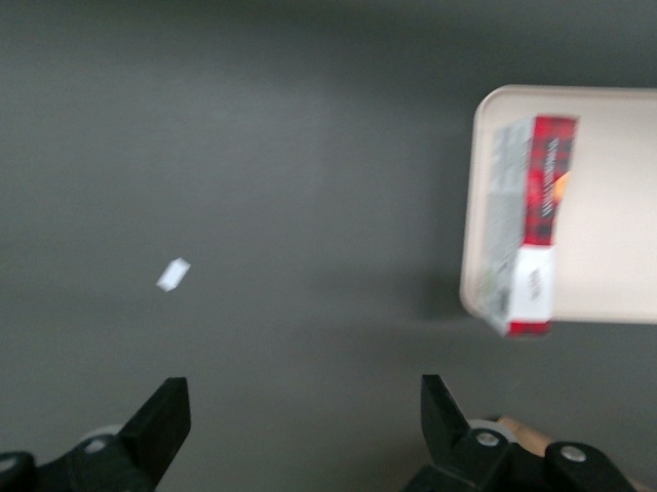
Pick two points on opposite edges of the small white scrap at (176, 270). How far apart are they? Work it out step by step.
True span ≈ 4.8 cm
Edges: (162, 290), (184, 259)
Span in pixels = √((184 - 162)² + (290 - 259)²) = 38 px
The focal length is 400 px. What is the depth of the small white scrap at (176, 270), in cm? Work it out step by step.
Depth = focal length × true span / span in pixels = 400 × 4.8 / 38 = 50.5 cm
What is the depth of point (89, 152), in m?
0.462
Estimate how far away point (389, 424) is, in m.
0.513
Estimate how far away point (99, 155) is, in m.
0.462
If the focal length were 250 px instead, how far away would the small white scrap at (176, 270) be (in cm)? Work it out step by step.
Depth = focal length × true span / span in pixels = 250 × 4.8 / 38 = 31.6 cm
